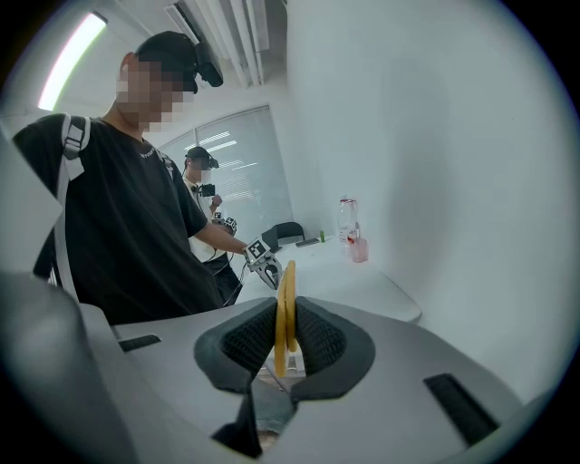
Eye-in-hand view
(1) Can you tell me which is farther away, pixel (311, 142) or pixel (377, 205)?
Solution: Pixel (311, 142).
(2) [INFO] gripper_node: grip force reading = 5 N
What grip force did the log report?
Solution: 5 N
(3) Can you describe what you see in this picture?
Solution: A gripper holds a thin yellow object in a white room, while two people wearing head-mounted gear stand on the left near a white table.
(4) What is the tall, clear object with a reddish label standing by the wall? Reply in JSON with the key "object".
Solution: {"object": "plastic bottle"}
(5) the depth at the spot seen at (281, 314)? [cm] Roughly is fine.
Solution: 9 cm.
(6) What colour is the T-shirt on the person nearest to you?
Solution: Black
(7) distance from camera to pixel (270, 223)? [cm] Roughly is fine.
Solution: 179 cm.
